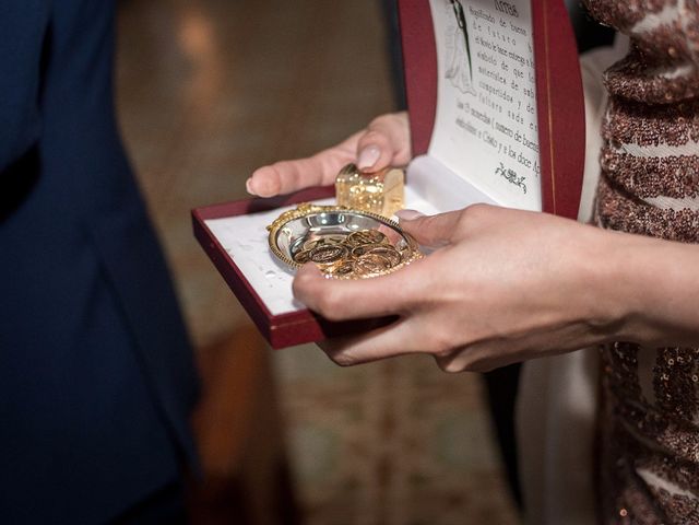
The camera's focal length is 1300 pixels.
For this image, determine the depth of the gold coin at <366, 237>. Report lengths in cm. 62.8 cm
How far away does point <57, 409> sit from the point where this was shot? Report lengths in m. 0.785 m
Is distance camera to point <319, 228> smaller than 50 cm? no
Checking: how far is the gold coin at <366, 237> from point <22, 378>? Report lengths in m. 0.262 m
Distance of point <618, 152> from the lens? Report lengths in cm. 58.7 cm
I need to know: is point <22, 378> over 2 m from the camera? no
